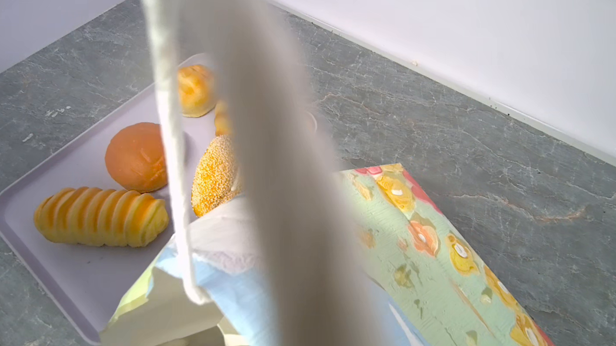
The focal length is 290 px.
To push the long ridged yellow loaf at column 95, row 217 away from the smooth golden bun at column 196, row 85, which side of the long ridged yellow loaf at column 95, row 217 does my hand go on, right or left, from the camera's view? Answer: right
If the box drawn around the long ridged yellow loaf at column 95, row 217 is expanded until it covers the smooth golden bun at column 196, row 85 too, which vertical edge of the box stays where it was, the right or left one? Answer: left
